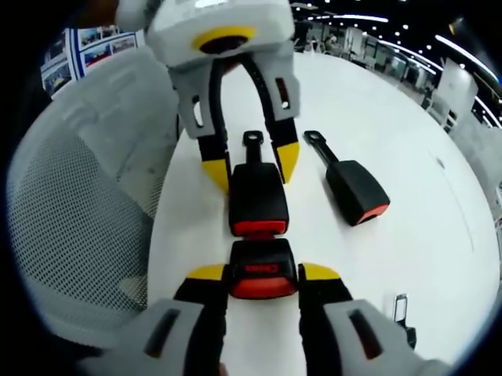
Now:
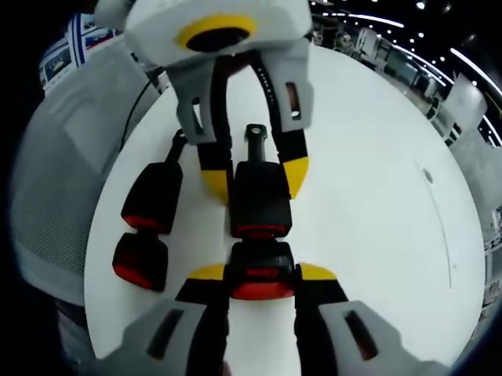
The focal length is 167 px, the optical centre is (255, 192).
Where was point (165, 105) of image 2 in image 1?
hidden
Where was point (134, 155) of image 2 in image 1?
[194, 160]
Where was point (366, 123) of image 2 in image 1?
[387, 124]
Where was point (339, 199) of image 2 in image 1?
[393, 187]
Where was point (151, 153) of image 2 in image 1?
hidden
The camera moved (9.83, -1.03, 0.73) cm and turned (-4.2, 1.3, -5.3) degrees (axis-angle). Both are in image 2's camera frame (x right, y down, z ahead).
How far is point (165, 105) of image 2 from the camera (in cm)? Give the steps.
In image 1: hidden, so can't triangulate
Depth ≈ 26.6 cm
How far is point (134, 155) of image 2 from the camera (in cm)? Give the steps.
In image 1: (194, 160)
Lens distortion: too large to triangulate
Depth ≈ 19.5 cm
